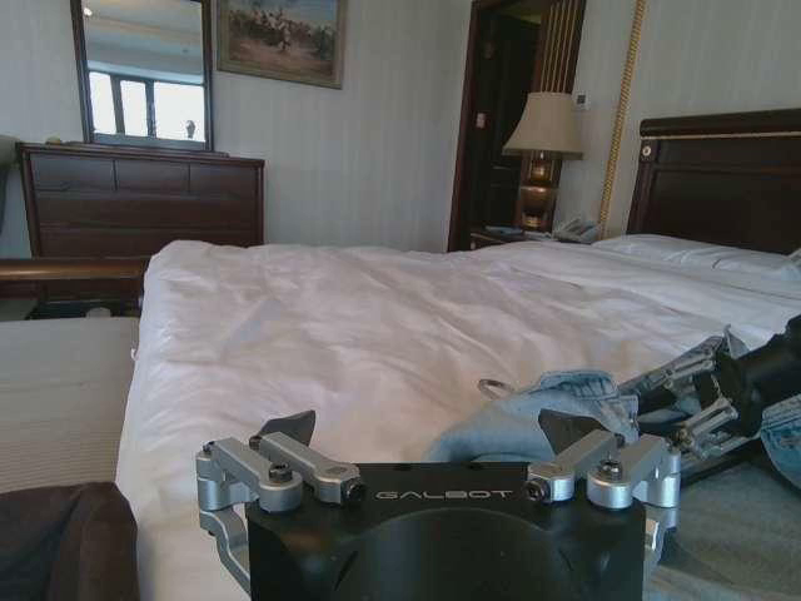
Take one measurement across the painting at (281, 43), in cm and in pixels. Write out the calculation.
Actual size ≈ 79.8 cm
Edges: (218, 43), (343, 43)
Size in pixels = 343 - 218 = 125 px
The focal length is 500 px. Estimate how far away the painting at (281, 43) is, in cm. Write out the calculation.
Depth = focal length × actual size / size in pixels = 500 × 79.8 / 125 = 319.2 cm
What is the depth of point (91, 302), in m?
2.672
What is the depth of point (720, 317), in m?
1.008
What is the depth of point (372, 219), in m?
3.720
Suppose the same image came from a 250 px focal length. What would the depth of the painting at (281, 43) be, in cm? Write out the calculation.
Depth = focal length × actual size / size in pixels = 250 × 79.8 / 125 = 159.6 cm
